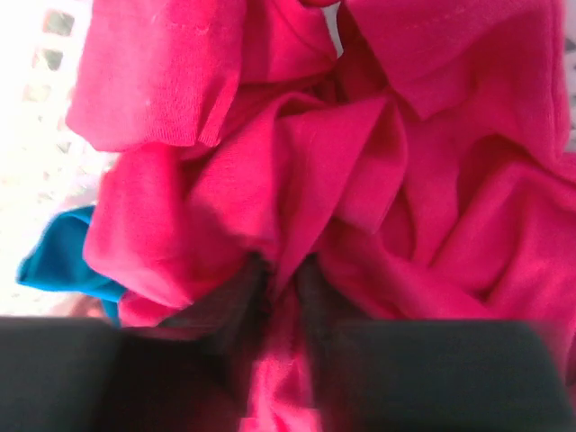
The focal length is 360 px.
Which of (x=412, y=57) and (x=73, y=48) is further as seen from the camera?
(x=73, y=48)

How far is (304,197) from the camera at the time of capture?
0.115 meters

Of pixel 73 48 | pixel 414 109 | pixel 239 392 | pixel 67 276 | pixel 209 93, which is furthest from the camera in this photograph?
pixel 73 48

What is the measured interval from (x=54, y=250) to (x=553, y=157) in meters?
0.191

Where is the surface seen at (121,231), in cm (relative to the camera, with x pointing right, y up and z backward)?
(-5.4, -0.5, -10.9)

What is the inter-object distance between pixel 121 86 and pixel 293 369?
4.17 inches

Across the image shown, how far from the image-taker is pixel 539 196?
13.9 cm

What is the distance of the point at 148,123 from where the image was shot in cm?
10.2

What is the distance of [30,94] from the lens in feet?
0.629

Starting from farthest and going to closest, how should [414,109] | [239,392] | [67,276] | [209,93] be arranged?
[67,276]
[414,109]
[209,93]
[239,392]

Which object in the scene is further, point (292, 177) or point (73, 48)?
point (73, 48)

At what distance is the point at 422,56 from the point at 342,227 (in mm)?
63

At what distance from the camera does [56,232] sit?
13.9 centimetres

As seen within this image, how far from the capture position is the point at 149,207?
0.359 ft

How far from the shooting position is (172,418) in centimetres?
4.9

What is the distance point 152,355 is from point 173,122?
3.03 inches

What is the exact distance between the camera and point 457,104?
12.8cm

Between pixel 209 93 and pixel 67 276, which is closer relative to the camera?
pixel 209 93

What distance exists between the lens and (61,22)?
6.91 inches

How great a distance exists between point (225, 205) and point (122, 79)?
4.8 centimetres

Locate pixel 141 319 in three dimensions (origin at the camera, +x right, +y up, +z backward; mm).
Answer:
(-62, -43, -142)

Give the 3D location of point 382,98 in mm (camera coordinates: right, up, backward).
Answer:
(29, 38, -117)

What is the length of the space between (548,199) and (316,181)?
9.7 cm
